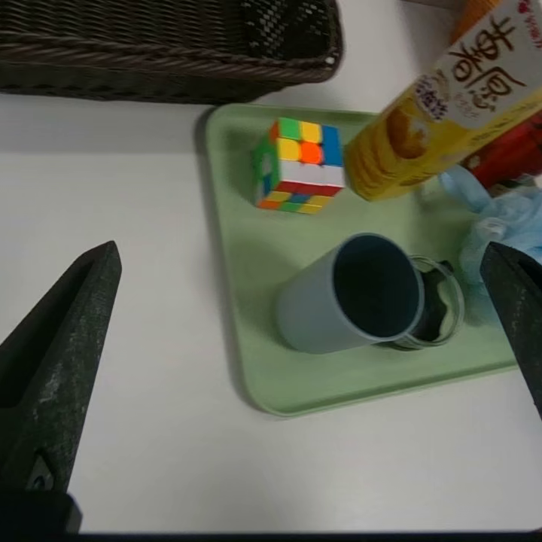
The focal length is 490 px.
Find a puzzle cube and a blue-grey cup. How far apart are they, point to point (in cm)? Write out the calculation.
Puzzle cube: pixel (296, 156), depth ≈ 37.9 cm
Blue-grey cup: pixel (367, 272), depth ≈ 35.7 cm
Gap across the image ≈ 10.3 cm
Depth gap = 37.9 - 35.7 = 2.2 cm
Distance = √(gap across the image² + depth gap²) = √(10.3² + 2.2²) = 10.5 cm
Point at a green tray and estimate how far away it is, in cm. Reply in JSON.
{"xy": [300, 382], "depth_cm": 39.0}
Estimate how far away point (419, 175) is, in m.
0.420
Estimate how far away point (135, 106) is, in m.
0.405
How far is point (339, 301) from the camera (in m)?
0.388
